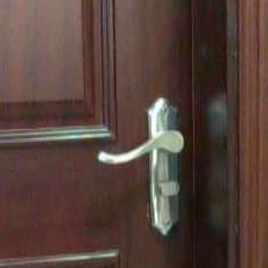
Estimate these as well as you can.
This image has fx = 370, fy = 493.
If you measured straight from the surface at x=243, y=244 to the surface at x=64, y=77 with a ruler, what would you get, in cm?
29 cm
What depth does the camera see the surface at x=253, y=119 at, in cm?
47 cm
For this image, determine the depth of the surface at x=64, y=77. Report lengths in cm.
53 cm
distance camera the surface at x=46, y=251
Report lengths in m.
0.52 m
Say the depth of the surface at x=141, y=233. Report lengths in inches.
22 in
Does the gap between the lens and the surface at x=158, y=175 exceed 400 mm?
yep
